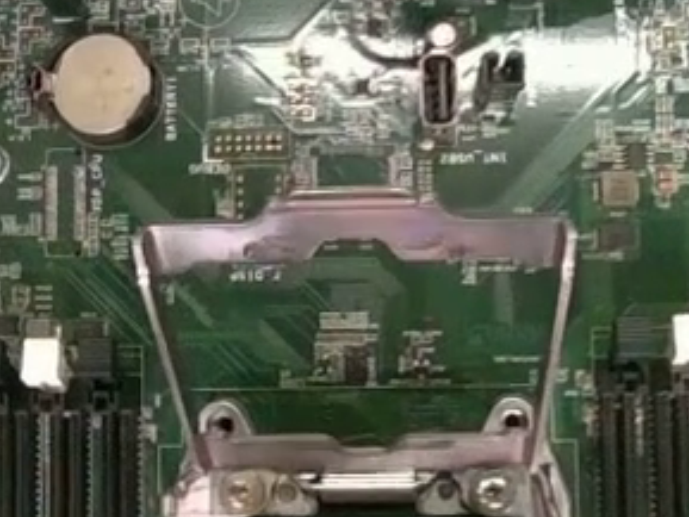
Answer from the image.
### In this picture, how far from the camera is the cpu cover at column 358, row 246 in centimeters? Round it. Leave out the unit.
18

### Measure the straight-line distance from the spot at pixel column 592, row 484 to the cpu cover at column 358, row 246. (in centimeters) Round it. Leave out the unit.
6

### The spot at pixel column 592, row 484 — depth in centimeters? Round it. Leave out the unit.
17

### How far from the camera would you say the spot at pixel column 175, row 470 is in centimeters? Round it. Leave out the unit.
18

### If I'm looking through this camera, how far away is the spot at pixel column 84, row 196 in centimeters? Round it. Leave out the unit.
19

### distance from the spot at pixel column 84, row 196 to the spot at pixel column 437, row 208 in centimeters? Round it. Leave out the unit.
7

